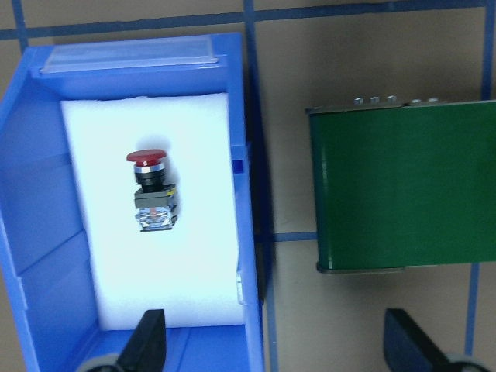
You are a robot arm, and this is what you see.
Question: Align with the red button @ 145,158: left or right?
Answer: left

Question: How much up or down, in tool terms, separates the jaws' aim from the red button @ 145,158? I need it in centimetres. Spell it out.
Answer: up by six centimetres

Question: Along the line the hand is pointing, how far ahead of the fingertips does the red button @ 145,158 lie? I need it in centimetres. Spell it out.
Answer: nineteen centimetres

